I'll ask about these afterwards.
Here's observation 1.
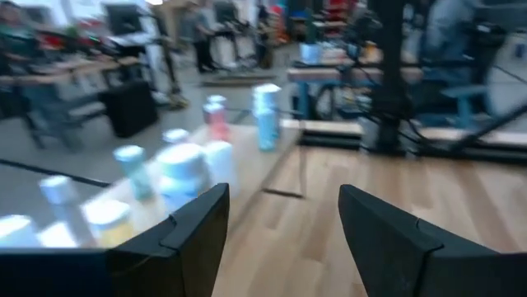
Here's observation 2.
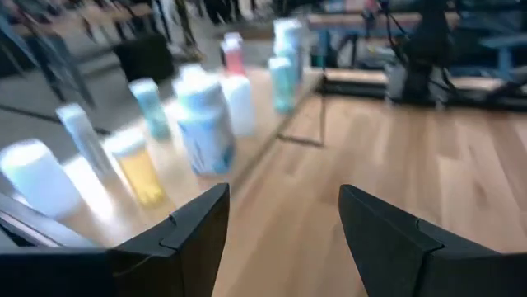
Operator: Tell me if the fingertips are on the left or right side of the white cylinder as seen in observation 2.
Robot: Right.
